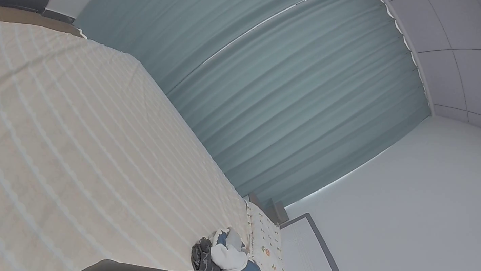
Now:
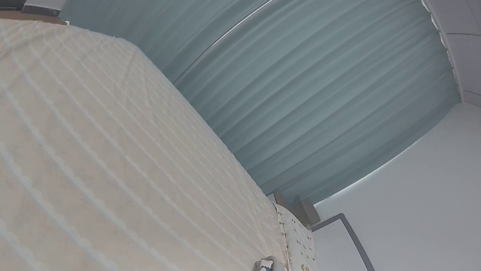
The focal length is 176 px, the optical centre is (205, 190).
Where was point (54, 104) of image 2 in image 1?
[85, 95]
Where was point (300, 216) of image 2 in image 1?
[270, 215]
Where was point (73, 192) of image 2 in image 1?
[95, 145]
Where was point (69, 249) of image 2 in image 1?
[90, 170]
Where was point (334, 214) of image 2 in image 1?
[301, 213]
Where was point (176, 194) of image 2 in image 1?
[157, 165]
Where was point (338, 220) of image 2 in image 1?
[304, 219]
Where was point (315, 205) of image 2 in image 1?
[286, 208]
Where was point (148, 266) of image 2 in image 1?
[133, 195]
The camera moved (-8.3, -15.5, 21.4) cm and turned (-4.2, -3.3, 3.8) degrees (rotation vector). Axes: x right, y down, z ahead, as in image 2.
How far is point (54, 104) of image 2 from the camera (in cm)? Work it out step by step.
Same point in image 1: (85, 95)
Lens distortion: too large to triangulate
Estimated depth ≈ 30.1 cm
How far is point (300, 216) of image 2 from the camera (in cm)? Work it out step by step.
Same point in image 1: (270, 215)
Lens distortion: too large to triangulate
Estimated depth ≈ 150.0 cm
